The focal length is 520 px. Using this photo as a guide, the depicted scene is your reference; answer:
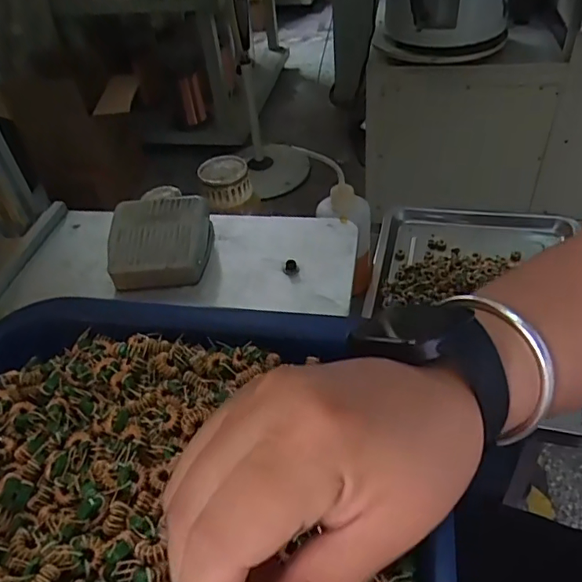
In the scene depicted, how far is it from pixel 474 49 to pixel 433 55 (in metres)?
0.10

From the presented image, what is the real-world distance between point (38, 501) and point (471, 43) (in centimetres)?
132.6

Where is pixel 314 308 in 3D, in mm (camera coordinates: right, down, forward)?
(18, 13, 392)

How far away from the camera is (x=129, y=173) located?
193.8 centimetres

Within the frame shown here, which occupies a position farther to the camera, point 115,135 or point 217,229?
point 115,135

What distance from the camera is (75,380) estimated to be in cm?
30.8

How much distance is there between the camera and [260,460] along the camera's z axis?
14.0 centimetres

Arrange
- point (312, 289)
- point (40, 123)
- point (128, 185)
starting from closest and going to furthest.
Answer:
point (312, 289) < point (40, 123) < point (128, 185)

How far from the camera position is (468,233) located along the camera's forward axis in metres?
0.84

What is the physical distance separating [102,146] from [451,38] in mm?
1225

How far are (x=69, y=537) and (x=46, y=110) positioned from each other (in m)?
1.80

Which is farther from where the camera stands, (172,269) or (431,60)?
(431,60)

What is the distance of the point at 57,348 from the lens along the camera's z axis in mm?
348

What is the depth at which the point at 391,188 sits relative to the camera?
5.305 feet

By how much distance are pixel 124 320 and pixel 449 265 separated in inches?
19.66

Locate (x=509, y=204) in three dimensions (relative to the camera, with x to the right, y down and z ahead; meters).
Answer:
(0.659, -0.261, 1.573)

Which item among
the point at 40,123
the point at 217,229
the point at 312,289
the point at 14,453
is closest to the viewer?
the point at 14,453

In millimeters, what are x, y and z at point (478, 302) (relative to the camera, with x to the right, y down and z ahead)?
(80, 5, 224)

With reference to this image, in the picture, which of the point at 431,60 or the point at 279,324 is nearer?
the point at 279,324

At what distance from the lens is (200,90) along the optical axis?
2219 millimetres

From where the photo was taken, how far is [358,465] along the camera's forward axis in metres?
0.14

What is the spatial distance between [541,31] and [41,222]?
134.5 centimetres

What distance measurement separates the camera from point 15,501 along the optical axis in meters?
0.25
